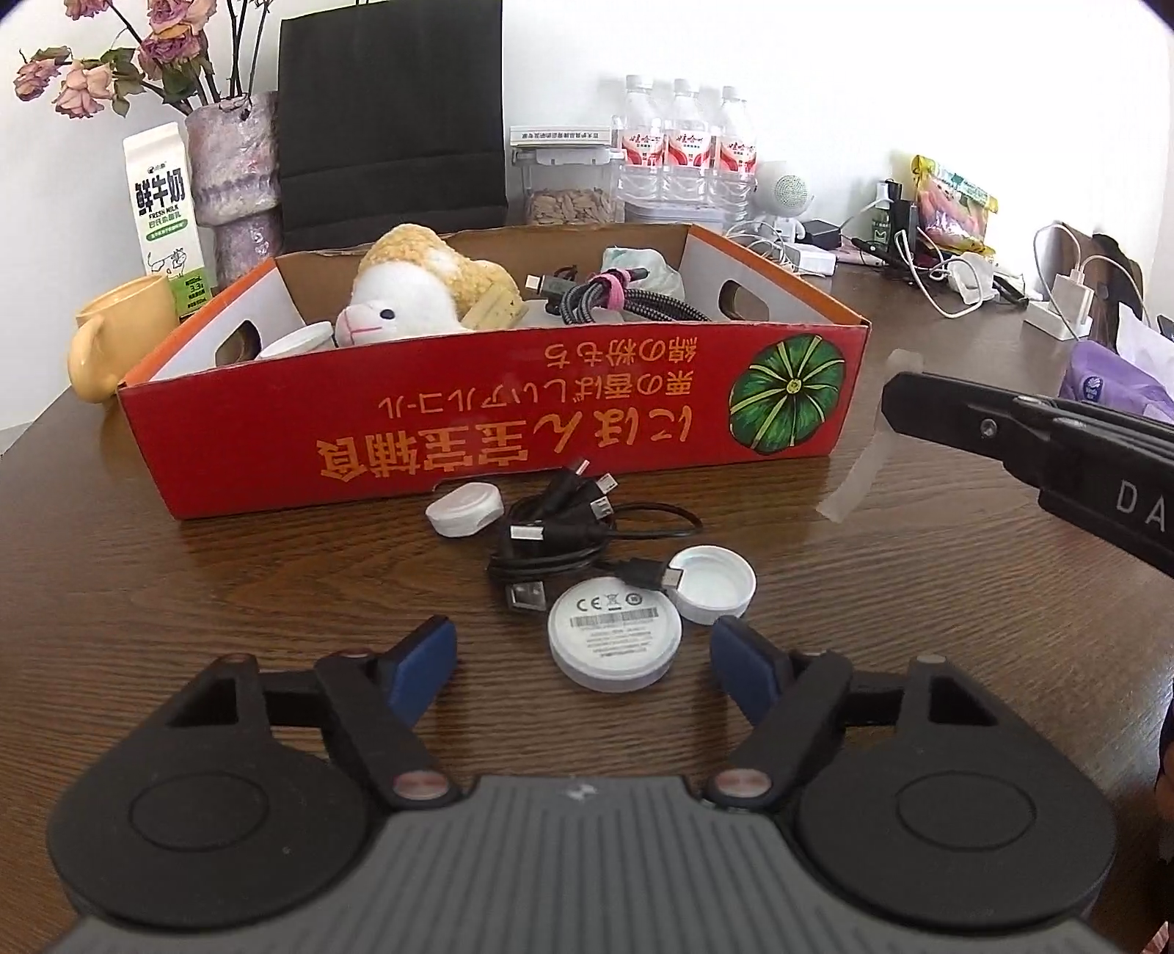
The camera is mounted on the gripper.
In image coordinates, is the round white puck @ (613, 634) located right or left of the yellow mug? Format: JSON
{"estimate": "right"}
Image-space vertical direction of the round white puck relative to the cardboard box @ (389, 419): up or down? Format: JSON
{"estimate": "down"}
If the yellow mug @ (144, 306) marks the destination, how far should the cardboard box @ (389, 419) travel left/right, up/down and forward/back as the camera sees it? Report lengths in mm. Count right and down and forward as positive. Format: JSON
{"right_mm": -277, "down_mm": -120, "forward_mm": 118}
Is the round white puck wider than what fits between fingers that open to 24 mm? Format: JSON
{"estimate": true}
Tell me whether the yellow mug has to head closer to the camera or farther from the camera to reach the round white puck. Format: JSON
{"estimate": "closer"}
